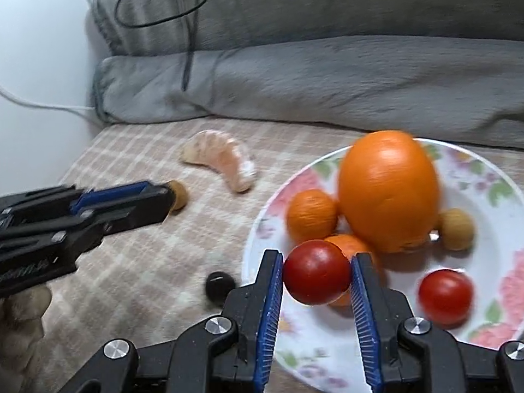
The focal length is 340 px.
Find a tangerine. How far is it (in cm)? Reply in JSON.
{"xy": [312, 215], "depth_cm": 19.6}
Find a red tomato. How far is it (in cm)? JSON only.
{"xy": [317, 279], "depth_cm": 11.4}
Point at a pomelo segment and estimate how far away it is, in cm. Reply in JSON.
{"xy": [220, 160], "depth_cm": 31.7}
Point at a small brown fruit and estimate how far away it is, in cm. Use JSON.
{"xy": [456, 228], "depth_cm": 18.9}
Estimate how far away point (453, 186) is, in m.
0.217
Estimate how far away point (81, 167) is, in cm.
41.4
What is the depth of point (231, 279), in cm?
21.8
